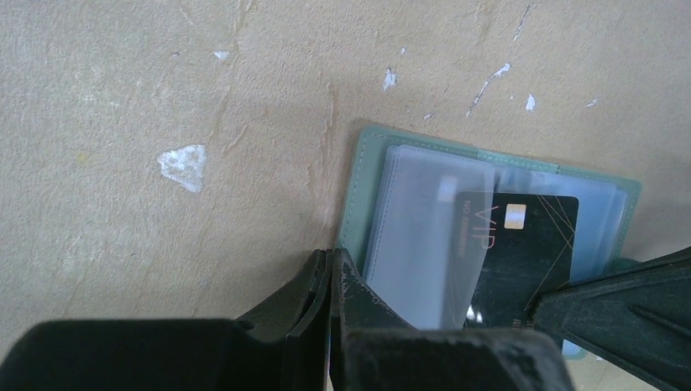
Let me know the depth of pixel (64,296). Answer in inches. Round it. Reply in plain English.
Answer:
I'd say 5 inches.
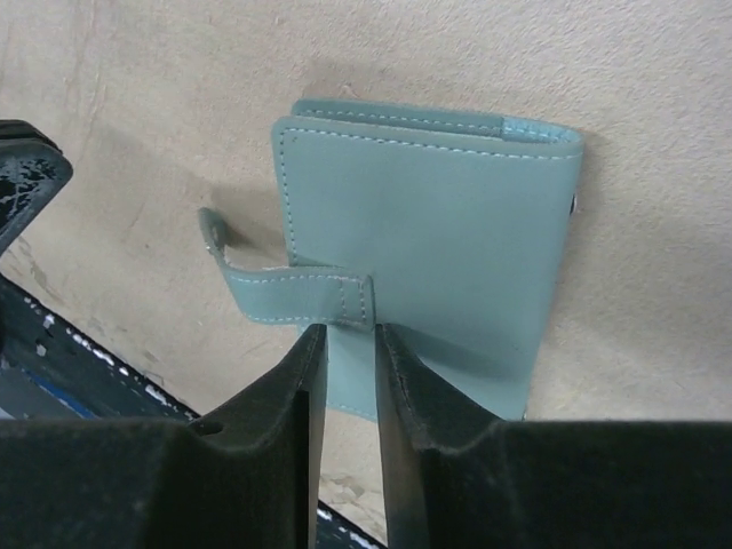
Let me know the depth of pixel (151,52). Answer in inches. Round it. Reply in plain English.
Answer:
I'd say 6 inches.
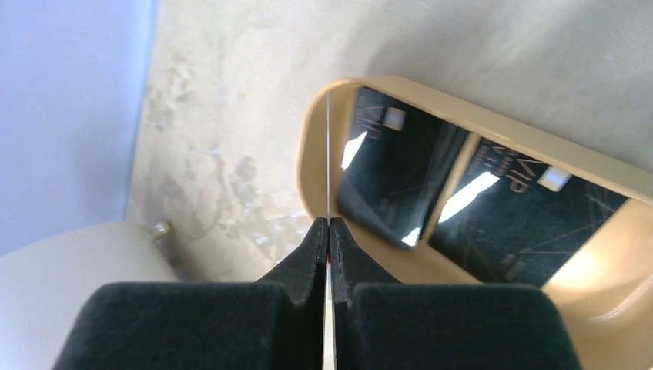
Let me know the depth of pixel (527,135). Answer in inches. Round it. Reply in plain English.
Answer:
I'd say 6 inches.
